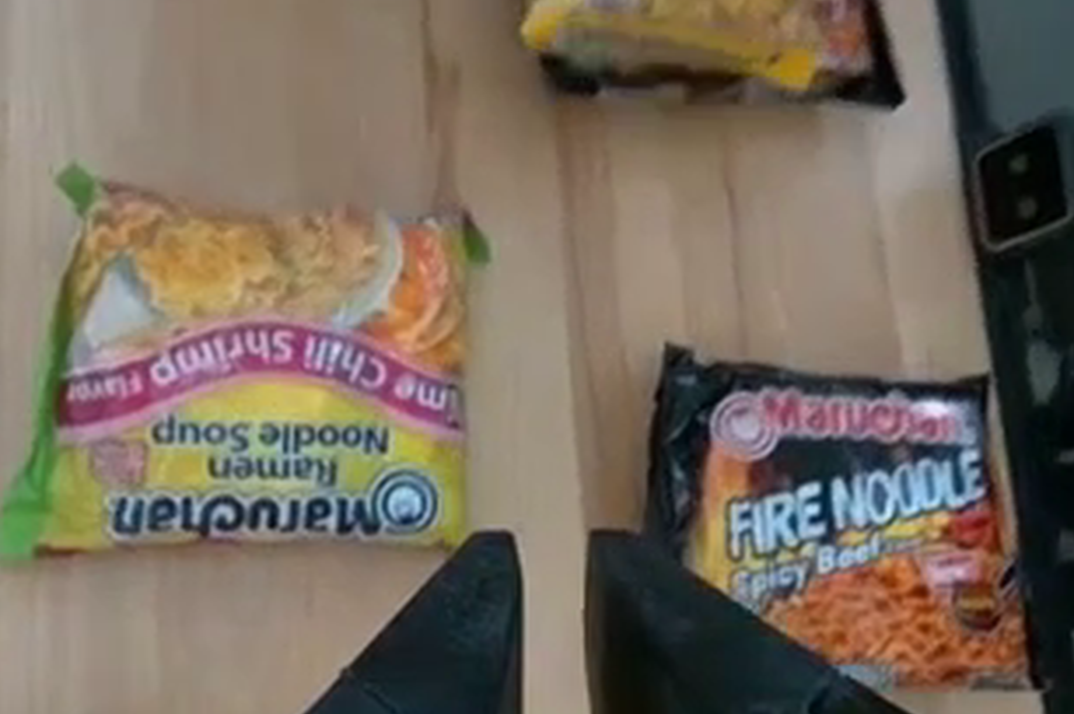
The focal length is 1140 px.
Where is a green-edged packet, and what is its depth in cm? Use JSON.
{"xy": [243, 379], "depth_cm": 32.6}
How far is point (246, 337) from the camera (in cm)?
32.8
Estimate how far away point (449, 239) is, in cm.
36.1
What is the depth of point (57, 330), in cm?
32.5
